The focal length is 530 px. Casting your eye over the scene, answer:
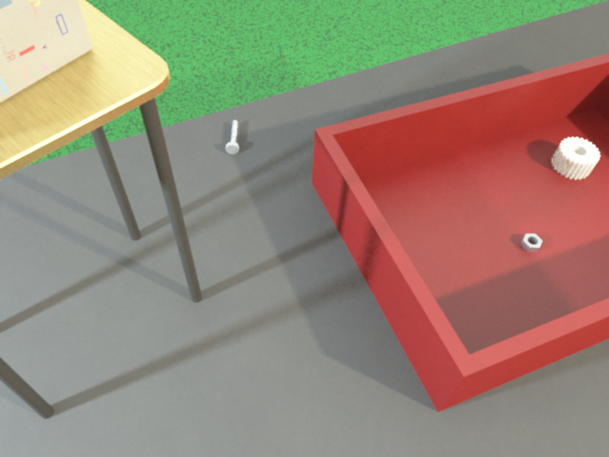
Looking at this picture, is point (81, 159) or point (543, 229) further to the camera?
point (81, 159)

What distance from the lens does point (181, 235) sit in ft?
1.291

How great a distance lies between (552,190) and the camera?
1.855ft

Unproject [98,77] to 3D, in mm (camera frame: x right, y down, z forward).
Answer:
(-109, -80, 283)

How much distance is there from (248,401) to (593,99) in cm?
52.7

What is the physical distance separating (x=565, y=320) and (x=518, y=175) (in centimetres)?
22.7

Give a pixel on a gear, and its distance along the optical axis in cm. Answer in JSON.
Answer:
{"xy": [575, 158], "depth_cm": 56.3}

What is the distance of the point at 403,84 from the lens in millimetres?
667

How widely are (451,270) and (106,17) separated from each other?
1.166 ft

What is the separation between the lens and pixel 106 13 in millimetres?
2369

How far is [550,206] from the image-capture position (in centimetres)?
55.2

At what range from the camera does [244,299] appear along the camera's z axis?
47.7 cm

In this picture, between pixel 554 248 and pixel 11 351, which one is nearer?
pixel 11 351

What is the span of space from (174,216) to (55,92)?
0.405ft

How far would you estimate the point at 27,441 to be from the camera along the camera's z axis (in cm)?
39.9

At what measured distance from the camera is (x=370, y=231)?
1.468 feet

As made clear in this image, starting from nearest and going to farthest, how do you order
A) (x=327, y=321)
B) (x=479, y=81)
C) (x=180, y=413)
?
1. (x=180, y=413)
2. (x=327, y=321)
3. (x=479, y=81)

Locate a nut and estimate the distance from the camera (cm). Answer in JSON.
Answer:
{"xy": [534, 241], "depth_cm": 52.0}

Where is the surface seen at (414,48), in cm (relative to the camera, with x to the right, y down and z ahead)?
(47.3, -77.5, 229.4)

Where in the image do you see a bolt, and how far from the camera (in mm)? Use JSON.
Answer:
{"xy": [233, 145], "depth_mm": 574}
